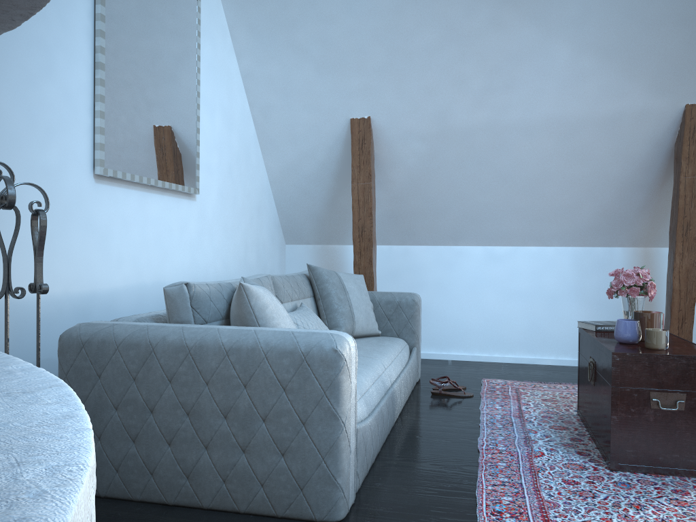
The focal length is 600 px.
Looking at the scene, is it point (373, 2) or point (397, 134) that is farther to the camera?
point (397, 134)

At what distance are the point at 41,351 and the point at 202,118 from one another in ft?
6.07

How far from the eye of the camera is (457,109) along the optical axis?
4.20 metres

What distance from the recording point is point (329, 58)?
4119mm

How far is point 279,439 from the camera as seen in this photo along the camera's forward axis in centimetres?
198

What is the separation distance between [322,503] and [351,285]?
203 cm

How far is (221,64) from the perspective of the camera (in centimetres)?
401

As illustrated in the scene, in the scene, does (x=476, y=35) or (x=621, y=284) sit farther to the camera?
(x=476, y=35)

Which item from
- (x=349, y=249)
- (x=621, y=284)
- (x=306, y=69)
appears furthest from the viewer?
(x=349, y=249)

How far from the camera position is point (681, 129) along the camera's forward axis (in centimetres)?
397

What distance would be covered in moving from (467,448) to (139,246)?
189cm

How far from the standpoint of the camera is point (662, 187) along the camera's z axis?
4322mm

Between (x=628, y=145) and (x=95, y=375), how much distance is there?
12.1ft

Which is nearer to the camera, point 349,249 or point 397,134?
point 397,134

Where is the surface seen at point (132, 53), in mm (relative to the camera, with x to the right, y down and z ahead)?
(-1054, -1014, 2944)

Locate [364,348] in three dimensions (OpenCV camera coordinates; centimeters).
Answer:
(10, 50, 344)

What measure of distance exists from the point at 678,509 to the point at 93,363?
2117mm

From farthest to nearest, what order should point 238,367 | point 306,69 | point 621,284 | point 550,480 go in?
point 306,69 > point 621,284 > point 550,480 > point 238,367

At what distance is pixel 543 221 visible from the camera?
4691mm

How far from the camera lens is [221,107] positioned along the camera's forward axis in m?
4.01

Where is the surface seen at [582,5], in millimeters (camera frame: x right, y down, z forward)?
(1408, -1535, 3615)

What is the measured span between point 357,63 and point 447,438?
8.35 ft

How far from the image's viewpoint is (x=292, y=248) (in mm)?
5328
